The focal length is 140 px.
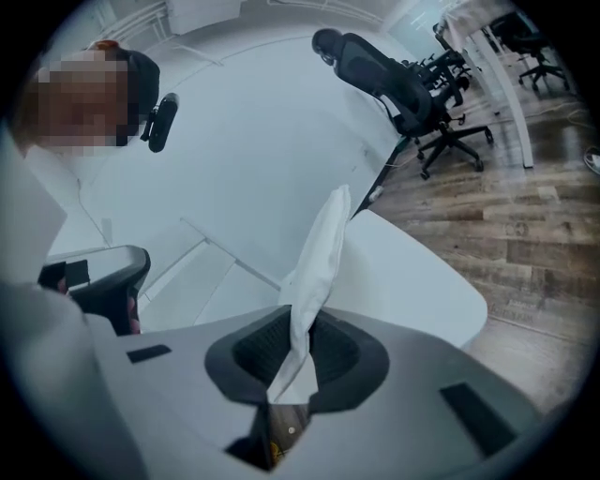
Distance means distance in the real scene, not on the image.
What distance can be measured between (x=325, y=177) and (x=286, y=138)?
42.6 centimetres

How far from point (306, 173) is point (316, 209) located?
0.912ft

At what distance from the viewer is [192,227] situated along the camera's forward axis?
0.392 m

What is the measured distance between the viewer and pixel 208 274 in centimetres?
33.0

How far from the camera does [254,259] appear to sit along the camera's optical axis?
3.036 ft

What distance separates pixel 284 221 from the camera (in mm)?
973

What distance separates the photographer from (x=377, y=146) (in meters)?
1.194

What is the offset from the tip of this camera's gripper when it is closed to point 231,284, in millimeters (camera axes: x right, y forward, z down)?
(-188, 267, 80)

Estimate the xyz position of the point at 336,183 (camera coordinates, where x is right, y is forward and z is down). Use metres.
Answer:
(0.299, 1.078, -0.445)

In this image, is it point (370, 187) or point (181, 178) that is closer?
point (181, 178)

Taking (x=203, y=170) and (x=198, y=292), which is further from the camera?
(x=203, y=170)

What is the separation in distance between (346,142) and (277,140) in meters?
0.622

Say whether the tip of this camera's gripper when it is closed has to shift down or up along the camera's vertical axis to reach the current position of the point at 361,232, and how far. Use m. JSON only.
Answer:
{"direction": "up", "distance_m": 0.066}

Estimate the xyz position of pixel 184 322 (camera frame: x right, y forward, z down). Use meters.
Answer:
(-0.231, 0.213, 0.169)

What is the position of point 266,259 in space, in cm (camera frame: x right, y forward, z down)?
(-22.2, 95.2, 14.4)

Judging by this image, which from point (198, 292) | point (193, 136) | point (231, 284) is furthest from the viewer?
point (193, 136)

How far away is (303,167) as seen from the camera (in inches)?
38.80

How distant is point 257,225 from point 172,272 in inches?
26.54

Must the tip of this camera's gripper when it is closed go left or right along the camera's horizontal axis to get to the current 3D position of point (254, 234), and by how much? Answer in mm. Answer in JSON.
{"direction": "left", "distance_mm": 289}

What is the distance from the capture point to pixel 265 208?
0.926 m

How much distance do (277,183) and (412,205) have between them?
0.911 meters

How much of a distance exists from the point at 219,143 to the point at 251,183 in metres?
0.370

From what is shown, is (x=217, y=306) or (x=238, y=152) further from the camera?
(x=238, y=152)

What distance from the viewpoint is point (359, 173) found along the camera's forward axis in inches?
44.85

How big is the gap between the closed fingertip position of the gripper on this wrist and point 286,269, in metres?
0.913

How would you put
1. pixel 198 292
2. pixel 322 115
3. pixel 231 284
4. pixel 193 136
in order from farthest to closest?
pixel 322 115
pixel 193 136
pixel 231 284
pixel 198 292

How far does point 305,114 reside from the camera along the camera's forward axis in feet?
3.136
